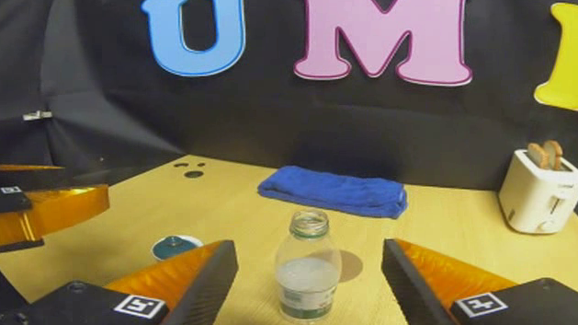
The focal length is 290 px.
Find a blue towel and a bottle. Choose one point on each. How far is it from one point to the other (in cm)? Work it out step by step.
Blue towel: pixel (370, 197), depth ~ 55.6 cm
Bottle: pixel (310, 254), depth ~ 22.4 cm
Offset in the image plane ~ 12.2 cm
Depth offset = 55.6 - 22.4 = 33.2 cm
Straight-line distance = sqrt(offset in the image plane**2 + depth offset**2) = sqrt(12.2**2 + 33.2**2) = 35.4 cm
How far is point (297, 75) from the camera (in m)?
0.593
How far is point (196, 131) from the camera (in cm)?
74.1
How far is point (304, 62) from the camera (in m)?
0.575
